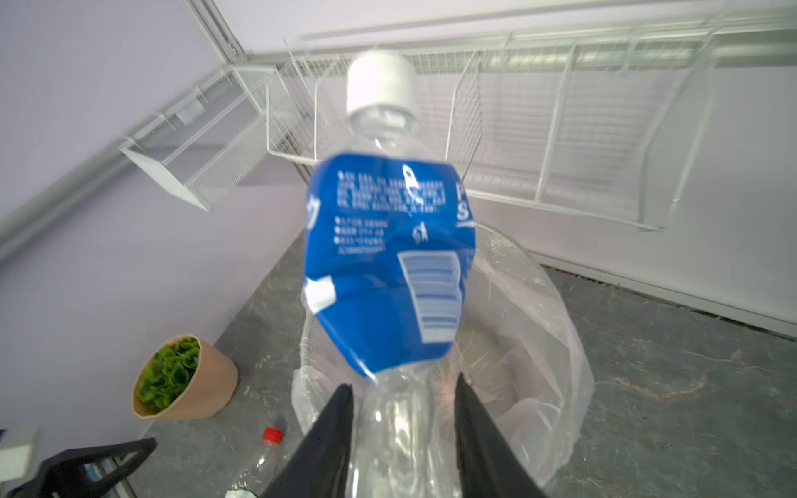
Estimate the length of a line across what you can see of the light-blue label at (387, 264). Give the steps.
Physical size ~ 6.0 cm
Endpoints: (305, 261), (469, 268)
Size in the image = sqrt((469 - 305)**2 + (268 - 261)**2) = 164 px
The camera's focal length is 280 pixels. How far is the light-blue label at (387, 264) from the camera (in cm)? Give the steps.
Depth = focal length * physical size / size in the image = 280 * 6.0 / 164 = 10.2 cm
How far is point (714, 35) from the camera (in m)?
0.248
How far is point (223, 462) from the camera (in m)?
0.521
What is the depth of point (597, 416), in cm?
42.3
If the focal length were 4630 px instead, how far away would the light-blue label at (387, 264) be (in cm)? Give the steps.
Depth = focal length * physical size / size in the image = 4630 * 6.0 / 164 = 169.4 cm
